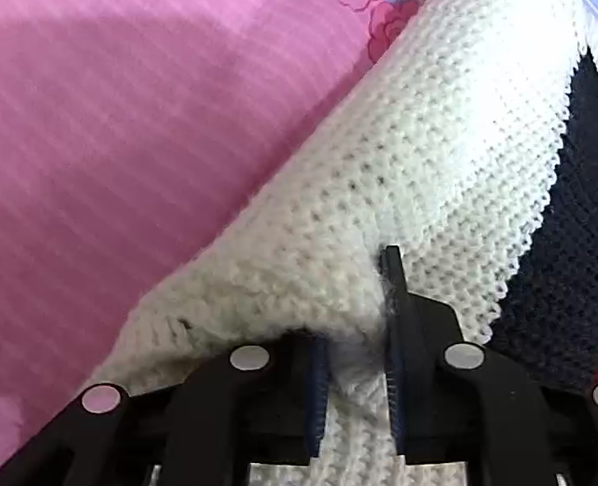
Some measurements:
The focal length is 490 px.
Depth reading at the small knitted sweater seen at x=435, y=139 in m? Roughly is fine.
0.12m
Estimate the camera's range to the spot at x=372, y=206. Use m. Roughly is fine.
0.11m
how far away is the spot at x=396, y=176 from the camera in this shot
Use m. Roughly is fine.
0.11m
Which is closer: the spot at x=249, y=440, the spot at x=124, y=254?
The spot at x=249, y=440
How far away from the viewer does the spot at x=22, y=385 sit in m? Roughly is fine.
0.10m
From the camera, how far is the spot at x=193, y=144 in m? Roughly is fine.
0.13m
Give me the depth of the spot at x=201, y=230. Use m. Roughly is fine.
0.13m
